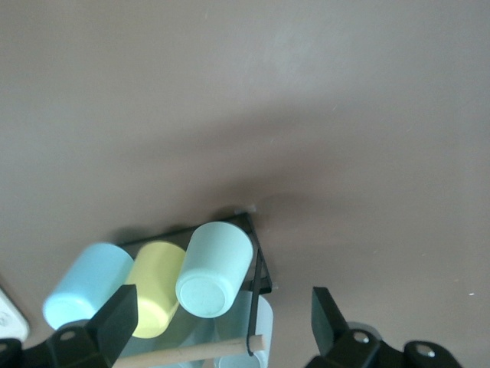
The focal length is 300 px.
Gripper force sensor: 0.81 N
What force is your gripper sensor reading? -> 0.81 N
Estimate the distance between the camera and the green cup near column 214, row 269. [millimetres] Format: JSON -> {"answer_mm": 280}
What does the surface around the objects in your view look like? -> Plain, smooth and greyish-beige
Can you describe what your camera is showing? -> Pastel blue, yellow and pale aqua cups sit in a dark rack with a light wooden bar on a plain greyish-beige surface, with my black gripper fingers at the bottom edge.
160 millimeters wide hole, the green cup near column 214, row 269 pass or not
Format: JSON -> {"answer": true}
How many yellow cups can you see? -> One
